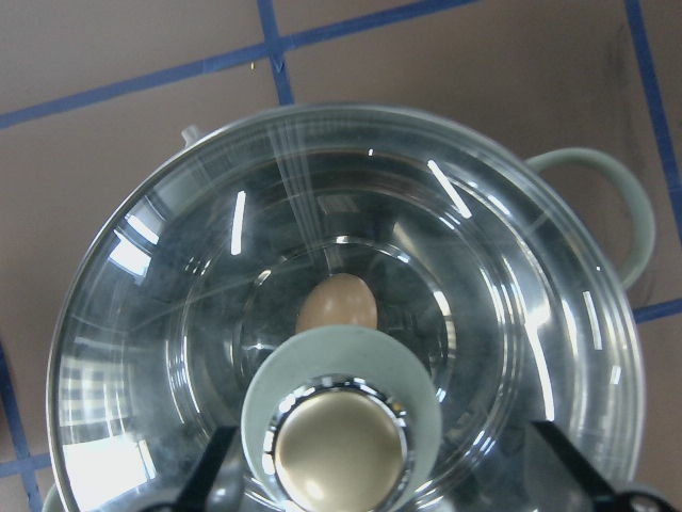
- Is the pot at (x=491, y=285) on the left or right of the gripper as seen in the photo?
- right
- Measure the sideways offset of the egg at (x=342, y=301) from the jaws.
- left by 0.5 inches
- Given the gripper's current pointing direction, how far ahead of the fingertips is the egg at (x=342, y=301)?
- ~4.2 inches
